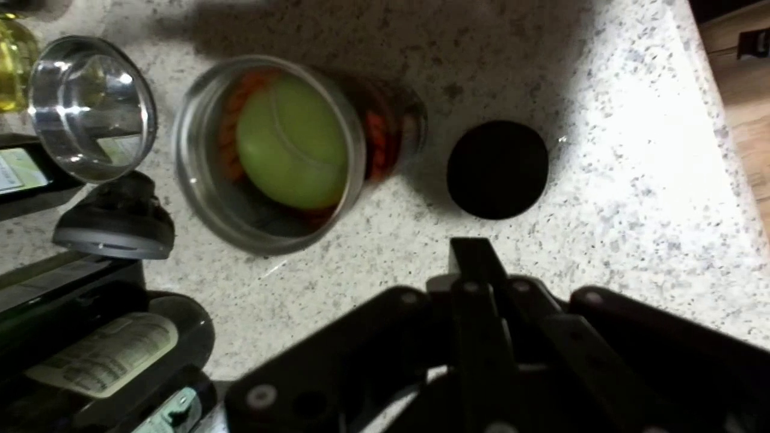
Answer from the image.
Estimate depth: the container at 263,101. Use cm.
18 cm.
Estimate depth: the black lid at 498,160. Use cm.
35 cm.
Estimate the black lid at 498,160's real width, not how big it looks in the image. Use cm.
8 cm.
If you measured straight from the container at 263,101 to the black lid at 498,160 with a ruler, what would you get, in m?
0.22 m.
